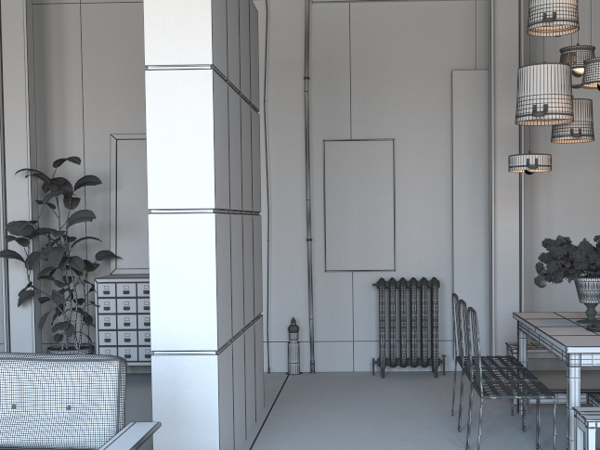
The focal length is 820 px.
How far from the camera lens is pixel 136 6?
8.48 meters

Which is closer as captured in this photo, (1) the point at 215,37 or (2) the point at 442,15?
(1) the point at 215,37

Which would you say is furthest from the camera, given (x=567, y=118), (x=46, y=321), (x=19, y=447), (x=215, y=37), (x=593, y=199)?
(x=46, y=321)

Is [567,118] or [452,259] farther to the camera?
[452,259]

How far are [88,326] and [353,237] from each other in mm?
2864

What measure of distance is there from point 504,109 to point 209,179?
3785 mm

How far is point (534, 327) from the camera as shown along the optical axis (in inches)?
220

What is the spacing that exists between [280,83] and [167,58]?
3663mm

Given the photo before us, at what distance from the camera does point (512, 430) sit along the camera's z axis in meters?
5.85

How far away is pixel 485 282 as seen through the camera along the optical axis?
8.04m

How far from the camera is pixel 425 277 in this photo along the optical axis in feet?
27.1

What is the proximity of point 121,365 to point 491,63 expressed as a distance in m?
4.95

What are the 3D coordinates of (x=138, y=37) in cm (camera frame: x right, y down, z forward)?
(-162, -189, 848)

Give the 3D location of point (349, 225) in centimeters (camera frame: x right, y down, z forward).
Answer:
(50, 1, 830)

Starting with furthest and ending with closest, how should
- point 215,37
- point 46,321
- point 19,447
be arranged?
point 46,321 > point 215,37 > point 19,447

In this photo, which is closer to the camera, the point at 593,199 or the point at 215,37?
the point at 215,37

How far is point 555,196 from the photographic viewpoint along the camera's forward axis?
314 inches

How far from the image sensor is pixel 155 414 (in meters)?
4.80

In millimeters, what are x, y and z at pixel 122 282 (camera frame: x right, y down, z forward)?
(-1667, 544, 7829)

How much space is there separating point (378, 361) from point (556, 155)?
2.68 meters

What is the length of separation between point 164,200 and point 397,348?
4155mm

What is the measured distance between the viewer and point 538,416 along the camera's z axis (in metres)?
5.31

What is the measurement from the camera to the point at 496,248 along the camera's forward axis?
7.58m
